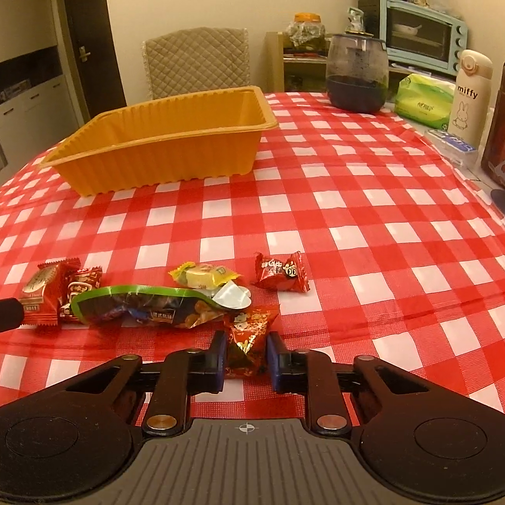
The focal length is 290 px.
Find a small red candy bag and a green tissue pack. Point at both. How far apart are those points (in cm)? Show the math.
Small red candy bag: at (274, 274), depth ~ 19.3 cm
Green tissue pack: at (425, 99), depth ~ 43.6 cm
Difference across the image ~ 49.4 cm
Depth difference = 43.6 - 19.3 = 24.3 cm
Distance = sqrt(difference across the image**2 + depth difference**2) = sqrt(49.4**2 + 24.3**2) = 55.1 cm
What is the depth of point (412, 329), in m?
0.171
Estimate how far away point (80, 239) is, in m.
0.264
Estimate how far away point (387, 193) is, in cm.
27.9
